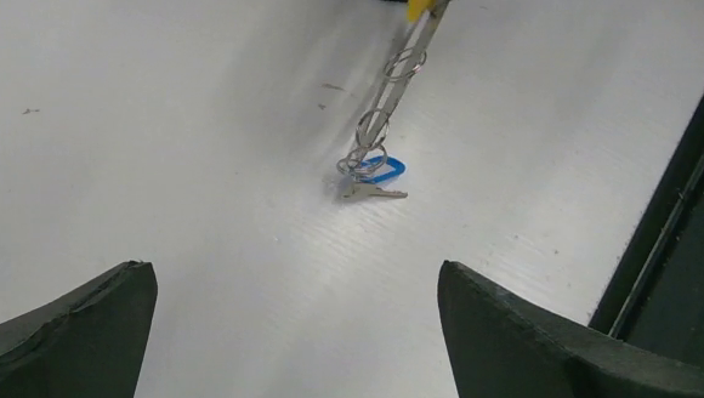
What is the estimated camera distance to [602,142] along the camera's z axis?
1.261ft

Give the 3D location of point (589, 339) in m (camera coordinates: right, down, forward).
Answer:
(0.041, 0.024, 0.094)

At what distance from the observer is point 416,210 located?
366 millimetres

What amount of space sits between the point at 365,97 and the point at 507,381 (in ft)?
0.956

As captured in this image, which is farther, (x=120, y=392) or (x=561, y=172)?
(x=561, y=172)

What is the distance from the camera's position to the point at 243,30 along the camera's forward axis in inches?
14.58

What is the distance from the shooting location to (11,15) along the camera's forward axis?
355mm

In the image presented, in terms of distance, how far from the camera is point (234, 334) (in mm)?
344

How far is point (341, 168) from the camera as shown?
365 millimetres

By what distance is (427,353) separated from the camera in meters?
0.355

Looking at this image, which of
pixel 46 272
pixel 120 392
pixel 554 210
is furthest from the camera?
pixel 554 210

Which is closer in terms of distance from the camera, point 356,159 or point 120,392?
point 120,392

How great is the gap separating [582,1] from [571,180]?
0.429 feet

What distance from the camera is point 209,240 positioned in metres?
0.350

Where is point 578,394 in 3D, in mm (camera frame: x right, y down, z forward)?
(32, 28, 77)

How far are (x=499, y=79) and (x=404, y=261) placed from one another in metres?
0.145

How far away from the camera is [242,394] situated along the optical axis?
0.340 meters

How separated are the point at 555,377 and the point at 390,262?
0.276 m

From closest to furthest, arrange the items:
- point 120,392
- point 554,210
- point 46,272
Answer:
point 120,392
point 46,272
point 554,210

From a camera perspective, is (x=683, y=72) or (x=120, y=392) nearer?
(x=120, y=392)

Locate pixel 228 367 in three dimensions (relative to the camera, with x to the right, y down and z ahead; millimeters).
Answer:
(-82, 112, 341)

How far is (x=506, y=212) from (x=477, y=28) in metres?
0.133

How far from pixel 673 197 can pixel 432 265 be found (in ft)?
0.576
